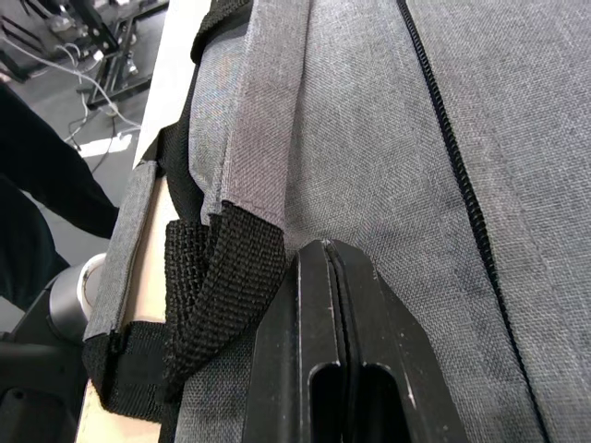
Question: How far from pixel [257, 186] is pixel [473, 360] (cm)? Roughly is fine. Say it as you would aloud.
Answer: Six centimetres.

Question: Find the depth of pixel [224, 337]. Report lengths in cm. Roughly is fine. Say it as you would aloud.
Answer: Eight centimetres.

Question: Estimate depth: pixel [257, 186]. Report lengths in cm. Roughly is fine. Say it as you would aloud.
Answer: Nine centimetres.

